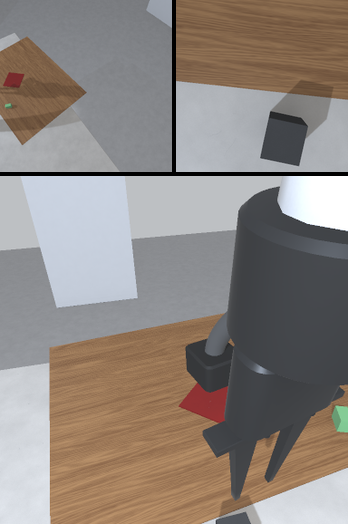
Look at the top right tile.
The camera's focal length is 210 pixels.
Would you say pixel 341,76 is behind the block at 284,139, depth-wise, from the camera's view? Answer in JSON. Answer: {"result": true}
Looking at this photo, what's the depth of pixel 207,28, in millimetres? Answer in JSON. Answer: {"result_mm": 209}
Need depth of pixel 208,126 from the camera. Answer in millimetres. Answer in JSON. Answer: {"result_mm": 211}
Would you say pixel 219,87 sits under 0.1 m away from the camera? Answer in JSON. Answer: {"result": false}
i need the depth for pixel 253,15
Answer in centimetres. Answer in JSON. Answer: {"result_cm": 20.6}
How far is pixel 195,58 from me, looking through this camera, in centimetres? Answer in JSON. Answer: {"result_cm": 21.0}
